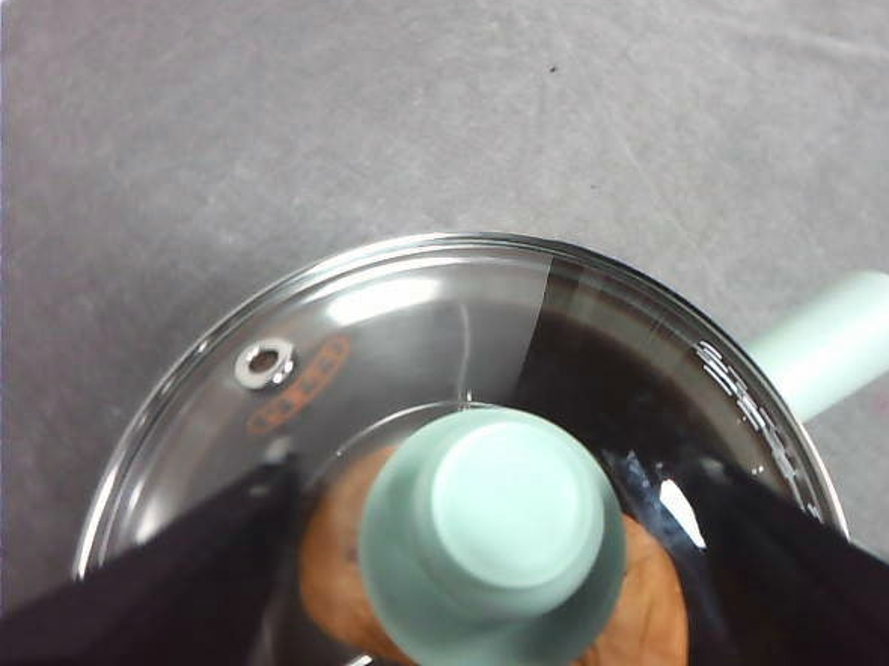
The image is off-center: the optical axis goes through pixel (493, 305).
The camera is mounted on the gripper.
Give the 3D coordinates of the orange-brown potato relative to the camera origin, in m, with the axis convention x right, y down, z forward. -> (0.033, 0.065, 0.148)
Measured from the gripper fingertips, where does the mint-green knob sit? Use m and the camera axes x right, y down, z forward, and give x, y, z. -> (0.001, 0.002, -0.018)
